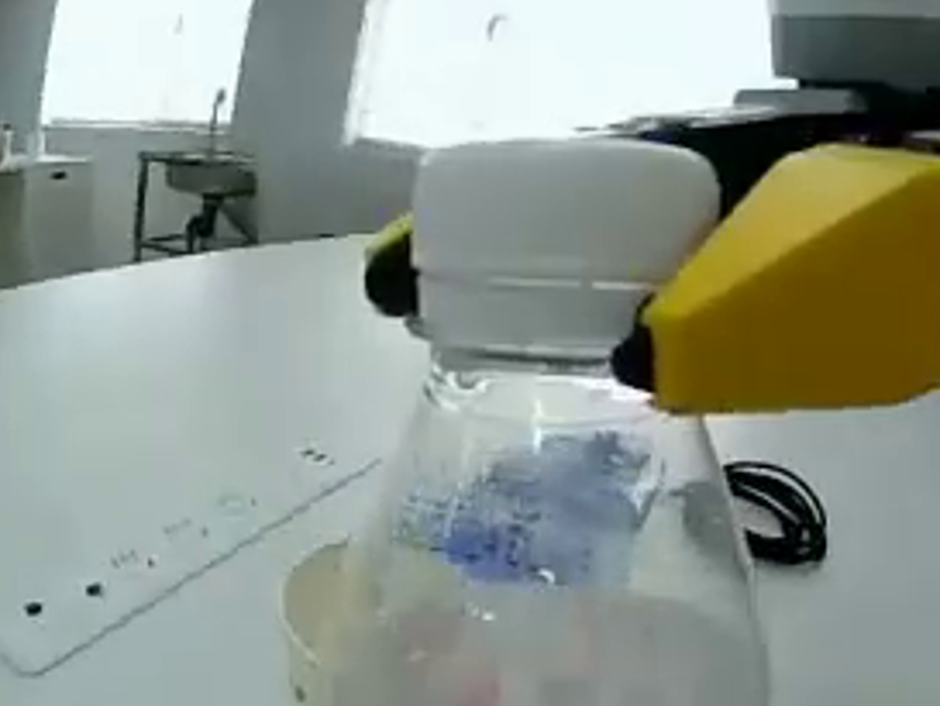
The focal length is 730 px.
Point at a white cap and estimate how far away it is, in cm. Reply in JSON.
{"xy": [549, 239], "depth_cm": 6.5}
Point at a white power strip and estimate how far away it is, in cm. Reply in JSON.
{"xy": [49, 618], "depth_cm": 27.0}
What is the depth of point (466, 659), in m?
0.070
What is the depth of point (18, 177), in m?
2.340
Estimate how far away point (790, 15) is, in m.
0.142
